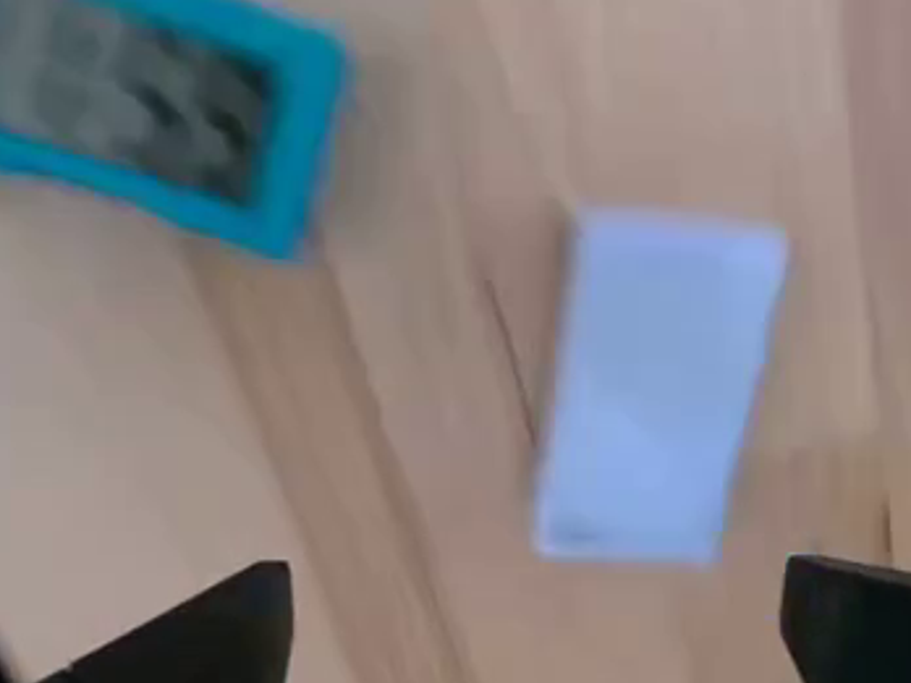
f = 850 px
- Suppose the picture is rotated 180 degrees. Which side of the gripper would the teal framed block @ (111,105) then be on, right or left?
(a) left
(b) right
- (b) right
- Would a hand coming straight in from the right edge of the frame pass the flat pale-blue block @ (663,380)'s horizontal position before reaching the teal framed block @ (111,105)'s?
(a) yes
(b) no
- (a) yes
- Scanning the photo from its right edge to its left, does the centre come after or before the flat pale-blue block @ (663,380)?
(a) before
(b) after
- (b) after
